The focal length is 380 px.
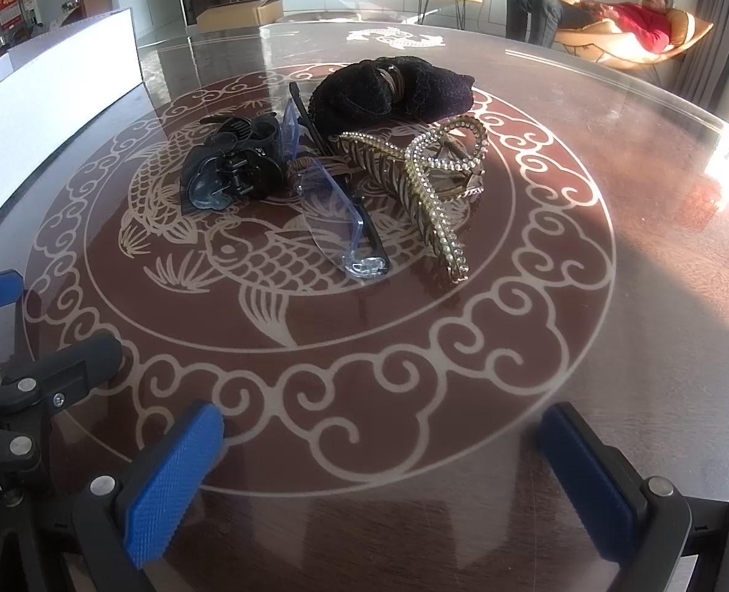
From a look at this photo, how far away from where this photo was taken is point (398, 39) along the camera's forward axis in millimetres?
345

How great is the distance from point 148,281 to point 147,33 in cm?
462.6

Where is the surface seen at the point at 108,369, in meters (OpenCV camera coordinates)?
(-0.096, 0.027, 0.114)

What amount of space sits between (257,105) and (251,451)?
242 millimetres

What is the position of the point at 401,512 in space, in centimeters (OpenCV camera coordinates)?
(1.0, 6.3, 9.6)

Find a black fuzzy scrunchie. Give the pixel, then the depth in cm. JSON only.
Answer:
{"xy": [391, 89], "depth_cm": 18.8}

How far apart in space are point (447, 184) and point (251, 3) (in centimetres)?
289.8

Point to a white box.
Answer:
[7, 86]

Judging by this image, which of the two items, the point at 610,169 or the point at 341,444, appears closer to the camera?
the point at 341,444

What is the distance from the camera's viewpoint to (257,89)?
26.7cm

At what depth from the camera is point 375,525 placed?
94mm

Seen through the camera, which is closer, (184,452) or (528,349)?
(184,452)

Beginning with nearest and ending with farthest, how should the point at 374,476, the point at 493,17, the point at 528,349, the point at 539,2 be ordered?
the point at 374,476 → the point at 528,349 → the point at 539,2 → the point at 493,17

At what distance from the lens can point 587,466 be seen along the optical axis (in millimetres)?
73

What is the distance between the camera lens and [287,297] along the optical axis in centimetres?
14.2

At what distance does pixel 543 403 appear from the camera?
11.3 centimetres

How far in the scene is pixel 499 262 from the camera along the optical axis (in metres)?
0.15

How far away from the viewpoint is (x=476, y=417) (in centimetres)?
11.2

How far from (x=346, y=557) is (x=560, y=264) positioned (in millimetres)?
140
